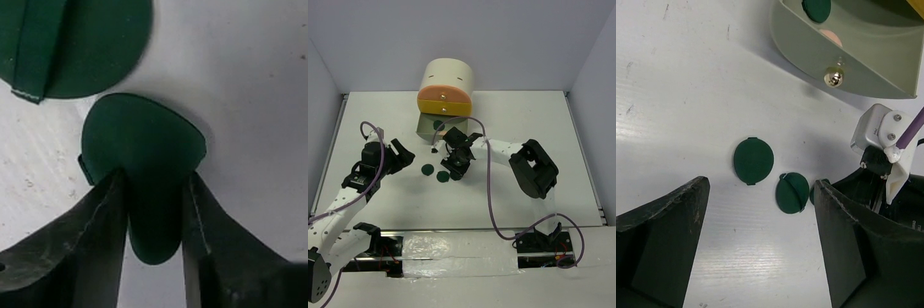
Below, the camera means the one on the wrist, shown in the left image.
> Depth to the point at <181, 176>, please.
141 mm or so.
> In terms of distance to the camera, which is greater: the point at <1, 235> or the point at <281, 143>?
The farther one is the point at <1, 235>.
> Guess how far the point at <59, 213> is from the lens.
It's 107 mm away.
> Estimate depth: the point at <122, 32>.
Estimated at 123 mm.
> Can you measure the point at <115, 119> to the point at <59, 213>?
roughly 38 mm
